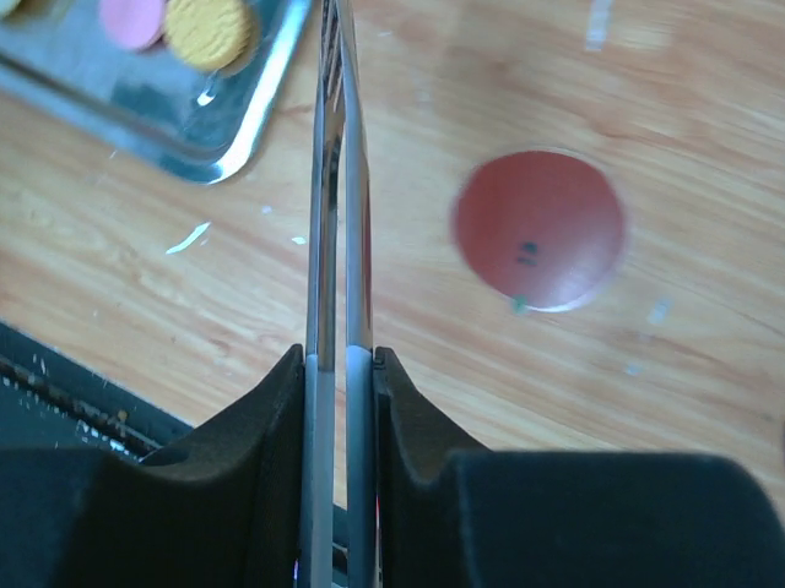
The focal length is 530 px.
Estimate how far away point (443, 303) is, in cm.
28.6
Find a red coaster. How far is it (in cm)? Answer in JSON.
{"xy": [540, 229], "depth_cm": 26.9}
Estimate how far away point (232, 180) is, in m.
0.308
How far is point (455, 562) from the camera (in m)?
0.033
